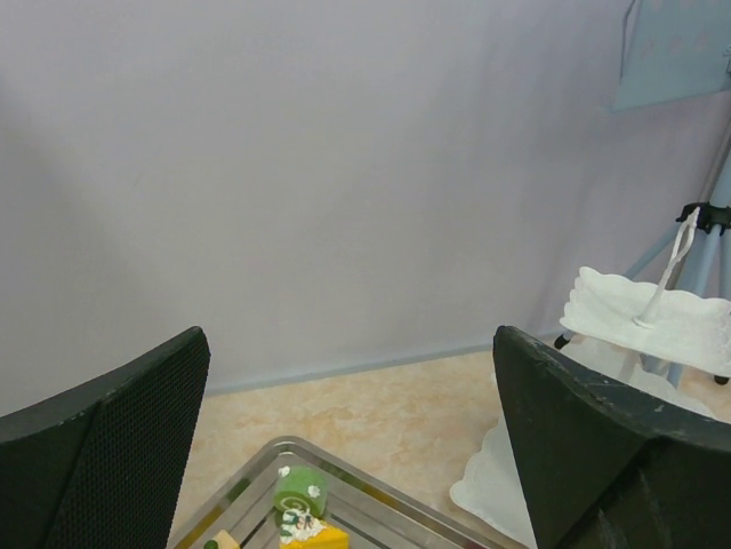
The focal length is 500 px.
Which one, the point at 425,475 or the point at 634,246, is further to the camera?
the point at 634,246

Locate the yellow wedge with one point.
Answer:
[319,542]

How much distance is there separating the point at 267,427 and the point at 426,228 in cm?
36.9

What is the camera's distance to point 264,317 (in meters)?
0.734

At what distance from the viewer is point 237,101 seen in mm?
584

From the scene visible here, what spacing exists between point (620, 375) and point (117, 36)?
694mm

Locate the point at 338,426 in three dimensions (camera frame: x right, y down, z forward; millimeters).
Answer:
(-38, 212, 691)

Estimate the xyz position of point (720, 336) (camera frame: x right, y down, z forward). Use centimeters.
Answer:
(32.6, 5.7, 46.0)

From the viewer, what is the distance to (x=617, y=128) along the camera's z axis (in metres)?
0.776

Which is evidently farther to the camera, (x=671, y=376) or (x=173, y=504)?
(x=671, y=376)

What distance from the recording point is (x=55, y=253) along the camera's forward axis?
0.598 metres

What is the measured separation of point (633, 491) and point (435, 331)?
784mm

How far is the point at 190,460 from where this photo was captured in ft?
2.064

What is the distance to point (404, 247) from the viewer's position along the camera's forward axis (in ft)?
2.475

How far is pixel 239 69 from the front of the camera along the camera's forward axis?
22.35 inches

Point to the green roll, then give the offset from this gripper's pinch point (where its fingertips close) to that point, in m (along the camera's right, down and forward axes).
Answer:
[299,491], offset (-0.069, 0.220, 0.393)

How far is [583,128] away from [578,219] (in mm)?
154

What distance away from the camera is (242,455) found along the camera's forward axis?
0.638 metres

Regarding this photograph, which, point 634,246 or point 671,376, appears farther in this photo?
point 634,246
